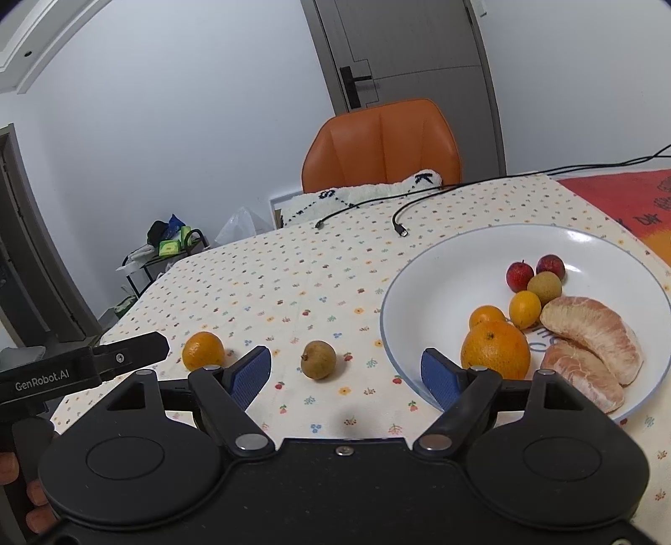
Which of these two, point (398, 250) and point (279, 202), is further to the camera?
point (279, 202)

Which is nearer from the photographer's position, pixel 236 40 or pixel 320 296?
pixel 320 296

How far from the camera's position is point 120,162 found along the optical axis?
1587mm

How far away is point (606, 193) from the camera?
335 mm

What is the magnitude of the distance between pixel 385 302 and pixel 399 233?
0.195m

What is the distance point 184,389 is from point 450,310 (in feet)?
0.647

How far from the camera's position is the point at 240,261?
1.502ft

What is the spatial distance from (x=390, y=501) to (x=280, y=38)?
180.8cm

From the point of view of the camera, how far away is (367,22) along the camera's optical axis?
120.7 cm

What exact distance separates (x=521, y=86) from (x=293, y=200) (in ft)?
3.761

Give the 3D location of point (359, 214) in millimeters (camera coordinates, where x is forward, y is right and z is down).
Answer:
(494, 22, -100)

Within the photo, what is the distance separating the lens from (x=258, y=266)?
42.2cm

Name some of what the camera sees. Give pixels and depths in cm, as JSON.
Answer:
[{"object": "white plate", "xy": [444, 260], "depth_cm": 25.0}, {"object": "small brown fruit", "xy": [318, 359], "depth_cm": 20.9}]

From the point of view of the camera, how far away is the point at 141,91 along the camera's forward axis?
136.2 cm

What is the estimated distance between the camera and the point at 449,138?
69.7 cm

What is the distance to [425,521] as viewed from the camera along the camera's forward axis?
3.7cm

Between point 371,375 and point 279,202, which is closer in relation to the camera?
point 371,375

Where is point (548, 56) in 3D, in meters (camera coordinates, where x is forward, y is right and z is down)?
(0.756, 0.756, -0.819)
